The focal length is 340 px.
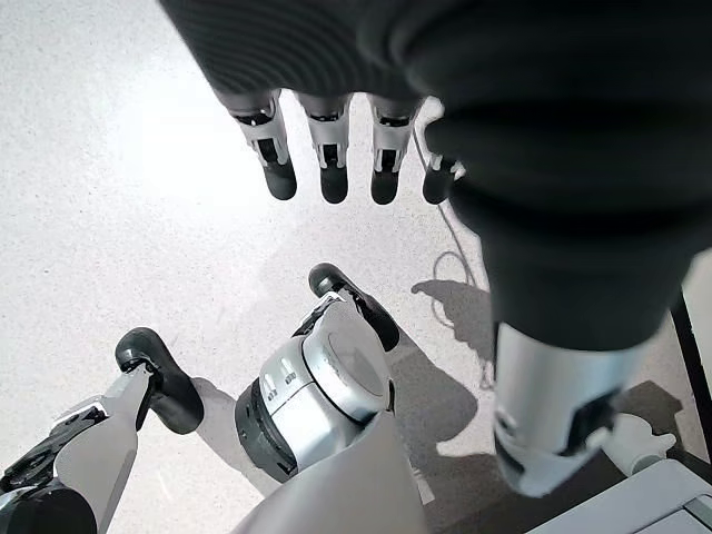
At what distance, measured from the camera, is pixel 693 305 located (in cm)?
62.1

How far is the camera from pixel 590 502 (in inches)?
21.98

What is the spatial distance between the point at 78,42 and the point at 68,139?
15.6cm

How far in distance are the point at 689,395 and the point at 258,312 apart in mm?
801

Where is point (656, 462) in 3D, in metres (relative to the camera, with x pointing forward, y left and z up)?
(0.564, -0.503, -0.274)

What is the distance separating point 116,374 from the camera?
2.013 feet

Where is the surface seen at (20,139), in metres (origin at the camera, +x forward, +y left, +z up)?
(0.581, 0.550, 0.260)

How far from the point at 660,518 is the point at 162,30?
1.049 meters

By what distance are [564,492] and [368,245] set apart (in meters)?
0.587

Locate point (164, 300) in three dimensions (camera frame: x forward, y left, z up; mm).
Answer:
(603, 323, -11)

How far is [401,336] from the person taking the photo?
61.4cm

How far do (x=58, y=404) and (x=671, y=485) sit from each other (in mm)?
1010

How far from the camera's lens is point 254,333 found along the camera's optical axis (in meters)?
0.609

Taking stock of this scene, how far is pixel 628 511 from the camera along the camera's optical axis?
1.680ft

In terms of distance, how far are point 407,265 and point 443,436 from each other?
1.058 feet

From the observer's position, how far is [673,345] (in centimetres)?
62.9

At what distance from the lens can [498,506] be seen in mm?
643

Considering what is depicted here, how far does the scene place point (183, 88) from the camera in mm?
572
